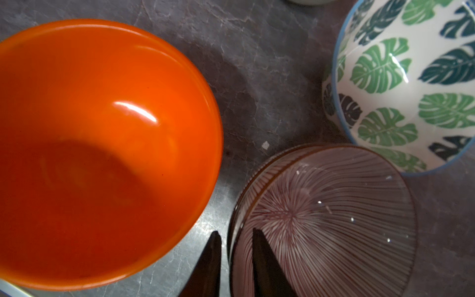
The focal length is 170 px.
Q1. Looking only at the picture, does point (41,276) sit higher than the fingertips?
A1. no

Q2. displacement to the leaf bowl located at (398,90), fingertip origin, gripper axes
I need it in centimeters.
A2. right 15.0 cm, up 6.2 cm, forward 9.7 cm

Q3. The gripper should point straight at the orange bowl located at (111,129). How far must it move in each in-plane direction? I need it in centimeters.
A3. left 8.4 cm, up 4.7 cm

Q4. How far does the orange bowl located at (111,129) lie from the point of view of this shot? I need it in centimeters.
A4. 11.2 cm

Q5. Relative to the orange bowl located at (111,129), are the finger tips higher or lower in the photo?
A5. lower

